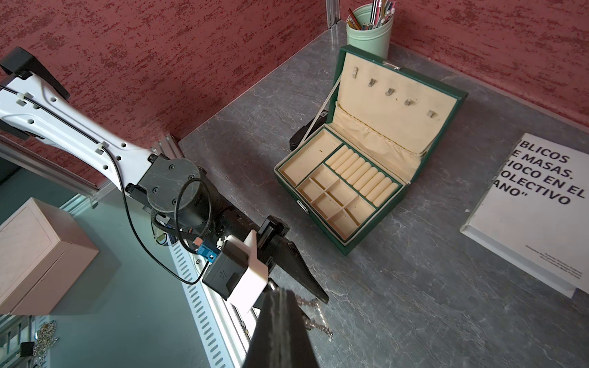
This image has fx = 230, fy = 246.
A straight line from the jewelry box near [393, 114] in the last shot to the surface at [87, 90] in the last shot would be 72.8 cm long.
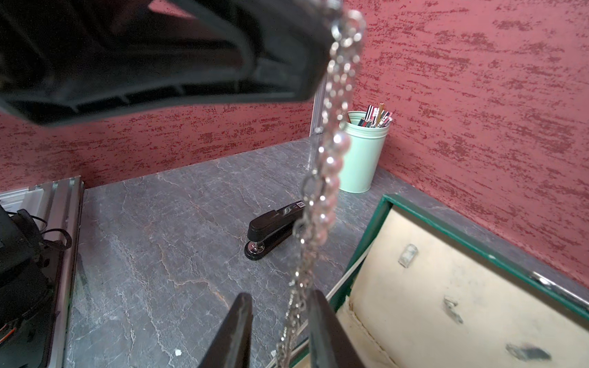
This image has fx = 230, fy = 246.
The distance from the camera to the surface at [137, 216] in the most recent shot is 43.7 cm.
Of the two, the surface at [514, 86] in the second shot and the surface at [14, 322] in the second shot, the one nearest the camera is the surface at [14, 322] in the second shot.
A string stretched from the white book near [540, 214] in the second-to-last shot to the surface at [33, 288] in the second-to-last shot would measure 102.3 cm.
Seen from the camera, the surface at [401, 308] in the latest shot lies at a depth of 22.3 cm.
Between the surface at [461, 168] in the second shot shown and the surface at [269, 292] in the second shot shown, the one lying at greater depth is the surface at [461, 168] in the second shot shown.
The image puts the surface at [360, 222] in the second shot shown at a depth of 49.6 cm.
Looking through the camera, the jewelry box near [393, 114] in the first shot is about 44.8 cm away.
